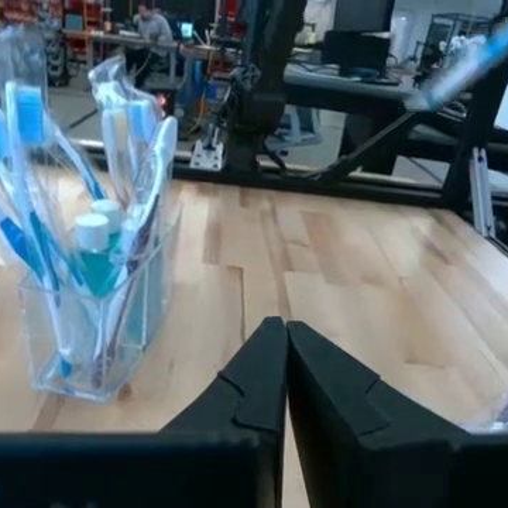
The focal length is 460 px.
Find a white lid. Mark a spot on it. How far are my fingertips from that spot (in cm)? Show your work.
Where the fingertips would meet: pixel (286, 338), depth ≈ 11.0 cm
White lid: pixel (91, 225), depth ≈ 33.1 cm
Ahead = object depth − fingertip depth = 33.1 − 11.0 = 22.1 cm
Right of the fingertips ≈ -12.1 cm
Down from the fingertips ≈ -4.3 cm
Total distance = √(ahead² + right² + down²) = √(22.1² + (-12.1)² + (-4.3)²) = 25.6 cm
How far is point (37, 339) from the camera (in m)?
0.304
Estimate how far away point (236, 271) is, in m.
0.514
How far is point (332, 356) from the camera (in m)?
0.084
